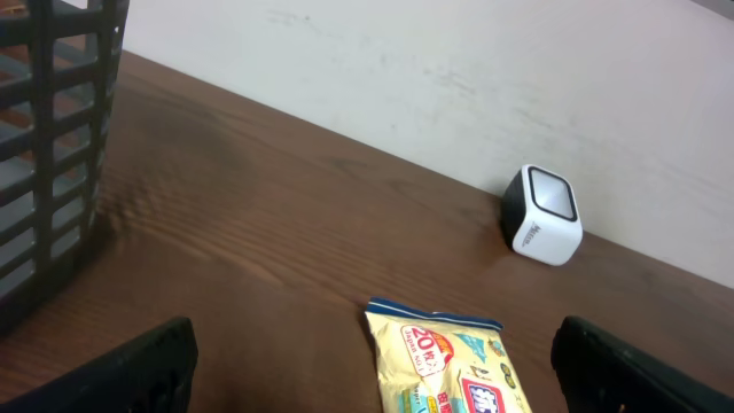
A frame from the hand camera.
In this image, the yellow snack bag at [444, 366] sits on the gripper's right.
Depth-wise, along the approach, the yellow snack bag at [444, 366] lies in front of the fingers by 113 mm.
